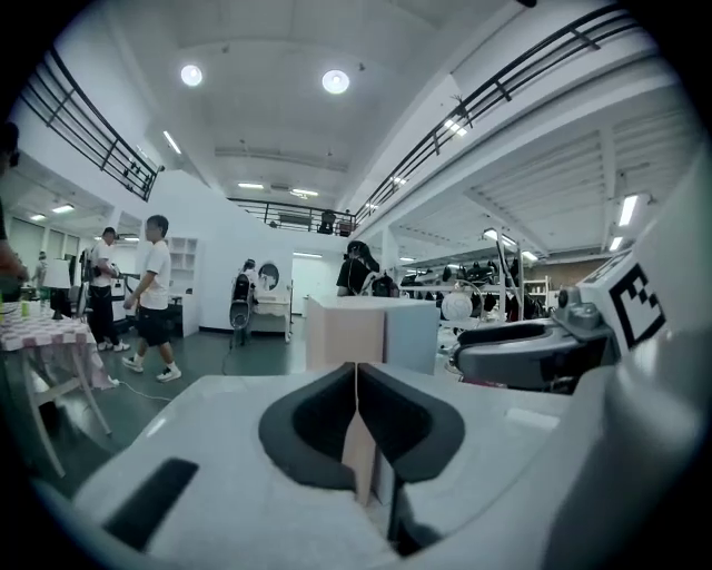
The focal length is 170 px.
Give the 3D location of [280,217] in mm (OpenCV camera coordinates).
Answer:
(-2449, -2013, 5031)

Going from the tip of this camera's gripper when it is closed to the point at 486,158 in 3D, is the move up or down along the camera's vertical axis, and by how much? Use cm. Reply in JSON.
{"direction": "up", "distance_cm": 130.5}

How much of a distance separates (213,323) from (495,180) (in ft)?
17.749

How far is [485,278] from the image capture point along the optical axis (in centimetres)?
158.8

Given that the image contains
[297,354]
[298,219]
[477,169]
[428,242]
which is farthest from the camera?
[298,219]

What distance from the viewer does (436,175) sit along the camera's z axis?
194.0 cm

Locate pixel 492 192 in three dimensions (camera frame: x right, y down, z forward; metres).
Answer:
(2.055, -1.319, 1.952)

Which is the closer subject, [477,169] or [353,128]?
[477,169]

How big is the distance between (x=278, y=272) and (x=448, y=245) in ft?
14.421

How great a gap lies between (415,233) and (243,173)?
740.4 cm

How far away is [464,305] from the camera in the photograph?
2.025 feet

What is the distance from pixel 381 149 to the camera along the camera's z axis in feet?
13.126

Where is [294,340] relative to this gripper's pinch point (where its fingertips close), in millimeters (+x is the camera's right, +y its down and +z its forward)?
(-1229, 1151, 2991)

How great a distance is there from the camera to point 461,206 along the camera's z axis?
2543 millimetres

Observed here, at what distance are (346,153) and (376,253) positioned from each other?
378.1cm

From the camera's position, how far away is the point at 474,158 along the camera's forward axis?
1.381 metres

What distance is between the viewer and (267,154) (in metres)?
4.944

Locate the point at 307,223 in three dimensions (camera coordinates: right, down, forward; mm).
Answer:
(-1592, -1846, 5251)

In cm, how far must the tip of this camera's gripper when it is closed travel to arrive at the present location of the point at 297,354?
274.1

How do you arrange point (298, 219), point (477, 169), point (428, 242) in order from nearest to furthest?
point (477, 169), point (428, 242), point (298, 219)

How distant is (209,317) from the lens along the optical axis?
106.89 inches

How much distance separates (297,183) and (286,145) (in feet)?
6.966

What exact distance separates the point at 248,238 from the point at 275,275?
0.963 m

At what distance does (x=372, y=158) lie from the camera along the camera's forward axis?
4486mm

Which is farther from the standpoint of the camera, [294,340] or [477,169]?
[294,340]

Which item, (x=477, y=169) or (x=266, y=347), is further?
(x=266, y=347)

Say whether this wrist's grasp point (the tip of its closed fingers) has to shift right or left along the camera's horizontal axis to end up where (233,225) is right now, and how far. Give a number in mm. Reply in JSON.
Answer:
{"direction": "left", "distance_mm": 2566}
